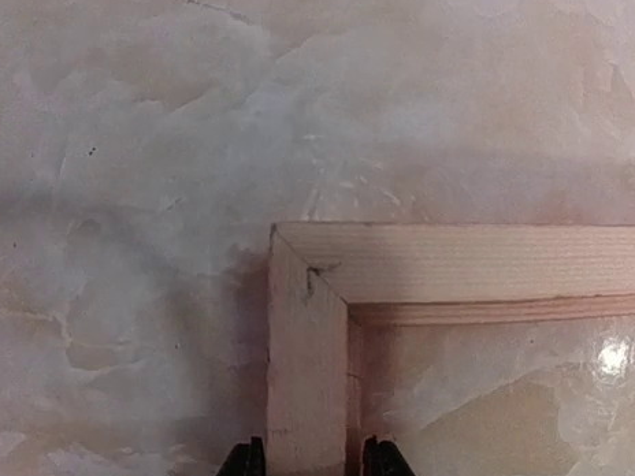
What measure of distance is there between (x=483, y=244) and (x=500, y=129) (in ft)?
0.137

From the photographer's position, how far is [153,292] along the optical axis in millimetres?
109

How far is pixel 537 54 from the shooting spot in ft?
0.397

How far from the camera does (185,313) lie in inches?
4.28

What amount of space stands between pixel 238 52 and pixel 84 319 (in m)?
0.079

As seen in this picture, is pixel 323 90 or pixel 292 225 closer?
pixel 292 225

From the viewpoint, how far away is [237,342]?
0.354 feet

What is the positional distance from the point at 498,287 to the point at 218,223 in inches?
2.53

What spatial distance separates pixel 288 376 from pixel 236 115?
0.065 meters

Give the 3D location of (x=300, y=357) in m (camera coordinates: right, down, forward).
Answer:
(-0.003, 0.022, 0.087)

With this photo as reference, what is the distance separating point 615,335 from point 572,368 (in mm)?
16

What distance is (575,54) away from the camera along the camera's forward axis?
12.1cm

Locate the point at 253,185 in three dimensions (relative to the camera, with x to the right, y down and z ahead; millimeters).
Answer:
(-15, -12, 114)

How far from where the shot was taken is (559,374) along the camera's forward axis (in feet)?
0.351

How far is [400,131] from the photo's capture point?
0.116 meters

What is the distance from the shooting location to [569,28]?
123 millimetres

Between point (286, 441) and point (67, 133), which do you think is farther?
point (67, 133)

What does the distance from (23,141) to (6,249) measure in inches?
1.19

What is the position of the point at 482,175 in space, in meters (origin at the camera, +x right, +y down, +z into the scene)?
(0.041, -0.015, 0.115)

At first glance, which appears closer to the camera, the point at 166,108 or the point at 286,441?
the point at 286,441

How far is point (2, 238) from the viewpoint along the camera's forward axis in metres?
0.111
